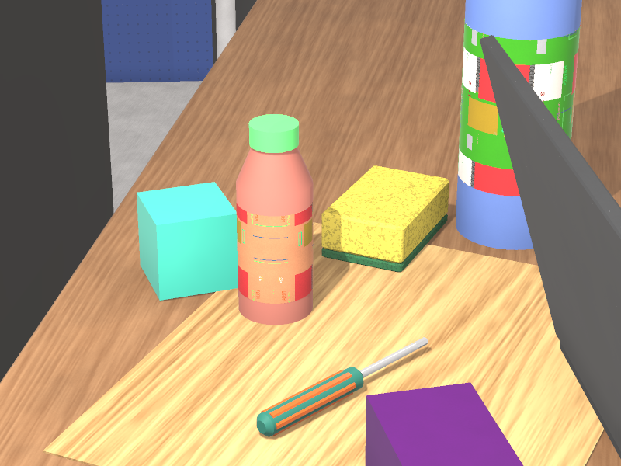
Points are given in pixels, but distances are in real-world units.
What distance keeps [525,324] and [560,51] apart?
18.1 centimetres

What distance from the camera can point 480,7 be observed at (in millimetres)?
1005

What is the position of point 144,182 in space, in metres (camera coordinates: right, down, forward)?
(-0.124, -0.038, 1.166)

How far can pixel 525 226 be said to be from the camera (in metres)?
1.056

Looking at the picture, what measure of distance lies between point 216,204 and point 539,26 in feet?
0.776

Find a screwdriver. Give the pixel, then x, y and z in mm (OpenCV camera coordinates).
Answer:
[323, 394], at (7, 90, 868)

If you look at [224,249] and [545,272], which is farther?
[224,249]

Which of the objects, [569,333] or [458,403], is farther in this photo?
[569,333]

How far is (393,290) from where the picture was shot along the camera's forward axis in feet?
3.304

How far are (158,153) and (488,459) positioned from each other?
54.8 cm

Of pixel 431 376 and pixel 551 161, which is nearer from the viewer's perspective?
pixel 551 161

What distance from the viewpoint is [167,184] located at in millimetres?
1162

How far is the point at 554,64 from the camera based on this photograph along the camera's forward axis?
1.010 metres

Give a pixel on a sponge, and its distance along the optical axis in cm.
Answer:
(385, 218), 102.7 cm

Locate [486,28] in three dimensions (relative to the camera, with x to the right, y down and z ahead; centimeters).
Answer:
(11.4, -13.2, 100.6)

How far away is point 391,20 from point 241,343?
649mm

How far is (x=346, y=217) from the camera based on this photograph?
3.381ft

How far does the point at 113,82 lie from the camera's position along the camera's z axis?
4015mm

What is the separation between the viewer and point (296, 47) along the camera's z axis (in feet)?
4.743
